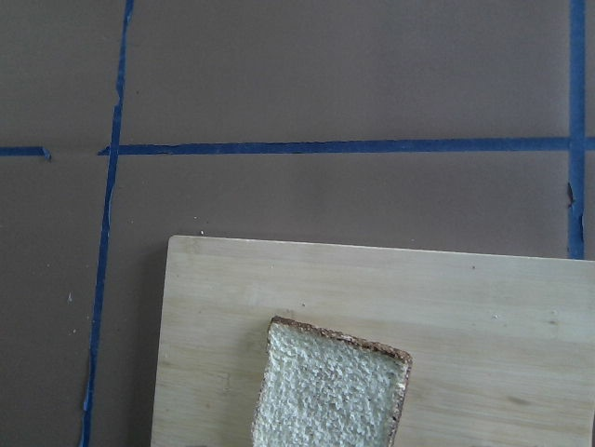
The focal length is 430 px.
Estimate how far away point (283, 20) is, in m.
0.389
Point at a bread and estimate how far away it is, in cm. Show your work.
Pixel: (333, 388)
Edge pixels: (263, 381), (402, 404)
Apparent span = sqrt((402 - 263)^2 + (404 - 381)^2) = 141 px
Real span: about 10.7 cm
Distance from the camera = focal length * real span / apparent span = 430 * 10.7 / 141 = 32.6 cm
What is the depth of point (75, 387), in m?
0.407
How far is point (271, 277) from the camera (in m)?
0.358
